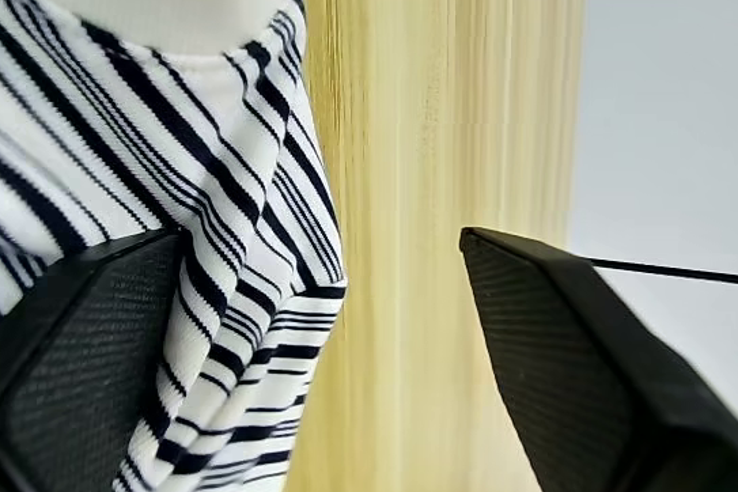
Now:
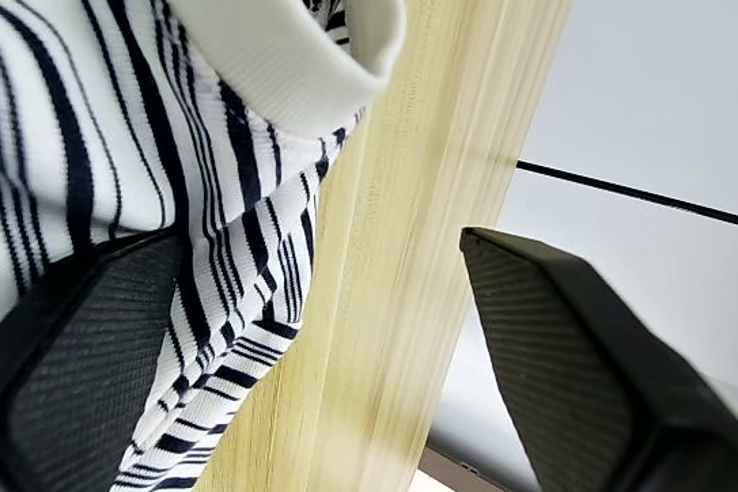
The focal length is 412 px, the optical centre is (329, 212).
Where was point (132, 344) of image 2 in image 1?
on the gripper
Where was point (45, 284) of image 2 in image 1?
on the gripper
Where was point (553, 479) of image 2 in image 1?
on the gripper
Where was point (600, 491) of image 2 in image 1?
on the gripper
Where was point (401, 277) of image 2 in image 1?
[470, 419]
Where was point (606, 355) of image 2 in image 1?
on the gripper
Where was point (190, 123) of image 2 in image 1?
moved
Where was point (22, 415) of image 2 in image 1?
on the gripper
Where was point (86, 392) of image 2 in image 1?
on the gripper
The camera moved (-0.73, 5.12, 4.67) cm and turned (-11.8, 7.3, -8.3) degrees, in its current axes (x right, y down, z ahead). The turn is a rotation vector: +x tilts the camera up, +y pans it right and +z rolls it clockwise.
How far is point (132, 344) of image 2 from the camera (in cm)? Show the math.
Same point in image 1: it moves with the camera, so can't triangulate
Estimated depth ~ 7.6 cm
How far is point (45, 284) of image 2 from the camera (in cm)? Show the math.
Same point in image 1: it moves with the camera, so can't triangulate
Estimated depth ~ 6.9 cm
